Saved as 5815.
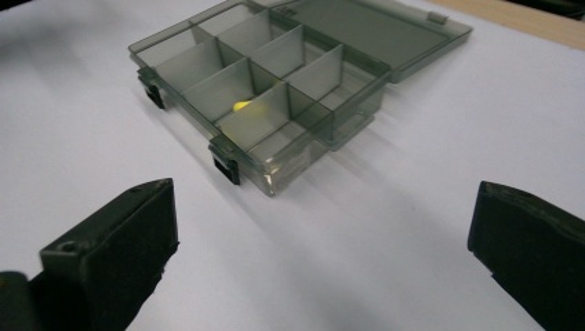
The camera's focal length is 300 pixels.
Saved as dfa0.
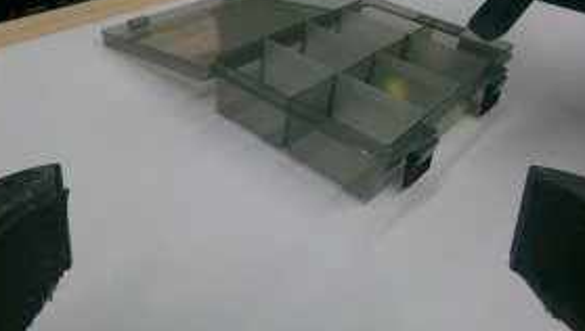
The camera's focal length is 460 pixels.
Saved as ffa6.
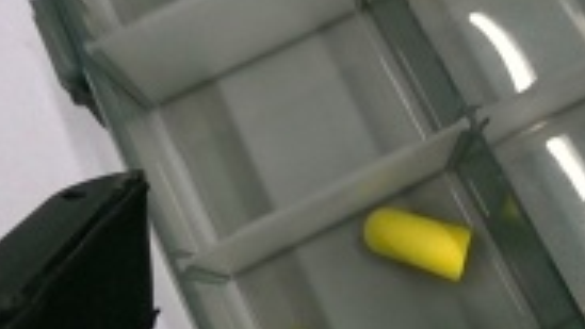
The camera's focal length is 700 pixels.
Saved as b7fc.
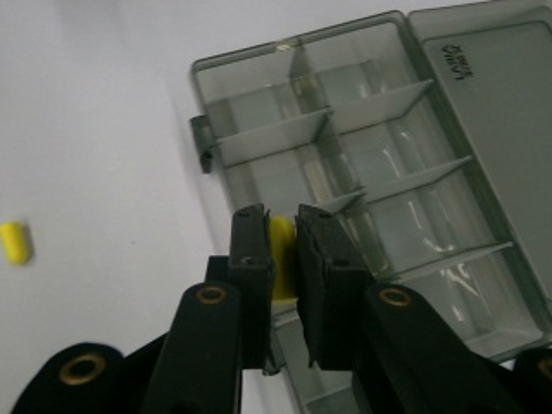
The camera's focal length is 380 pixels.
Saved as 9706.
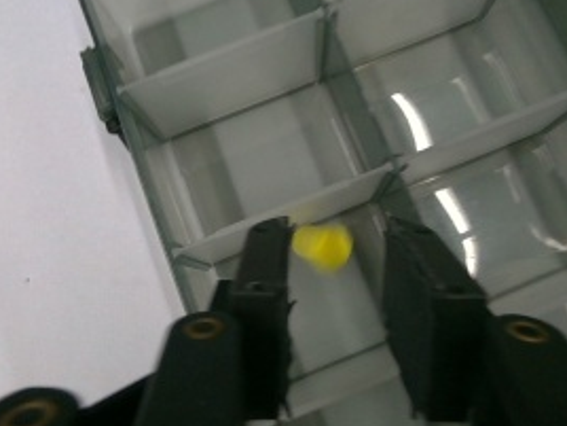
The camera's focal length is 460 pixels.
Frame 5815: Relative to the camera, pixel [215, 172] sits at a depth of 233 mm.
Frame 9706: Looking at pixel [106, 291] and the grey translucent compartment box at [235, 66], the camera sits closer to the grey translucent compartment box at [235, 66].
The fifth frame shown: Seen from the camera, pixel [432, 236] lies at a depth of 91 mm.
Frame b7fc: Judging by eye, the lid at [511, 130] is 258 mm from the camera.
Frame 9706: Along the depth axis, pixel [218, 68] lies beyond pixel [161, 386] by 80 mm.
